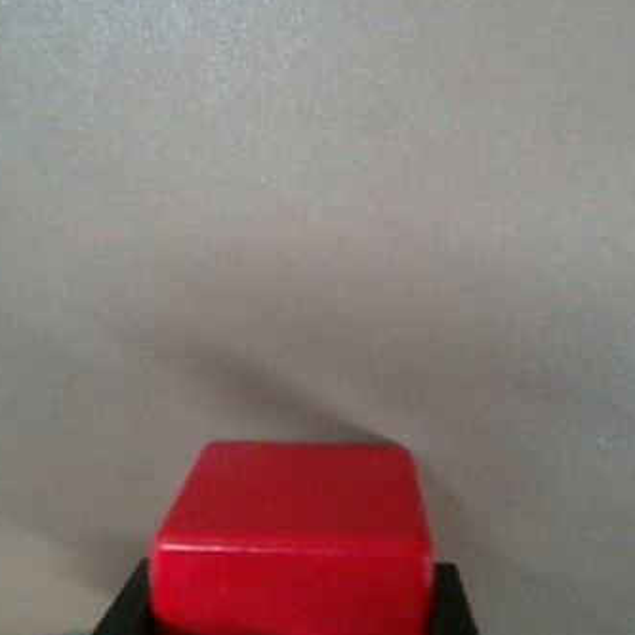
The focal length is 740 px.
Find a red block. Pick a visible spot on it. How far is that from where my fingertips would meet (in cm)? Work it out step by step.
Where the fingertips would meet: at (296, 630), depth ≈ 16.4 cm
Red block: at (292, 548), depth ≈ 12.5 cm
Ahead = object depth - fingertip depth = 12.5 - 16.4 = -3.9 cm
Right of the fingertips ≈ 0.2 cm
Down from the fingertips ≈ -2.9 cm
Total distance = √(ahead² + right² + down²) = √((-3.9)² + 0.2² + (-2.9)²) = 4.9 cm
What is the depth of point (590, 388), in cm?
16.9
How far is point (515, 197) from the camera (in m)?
0.160
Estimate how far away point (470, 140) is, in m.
0.158
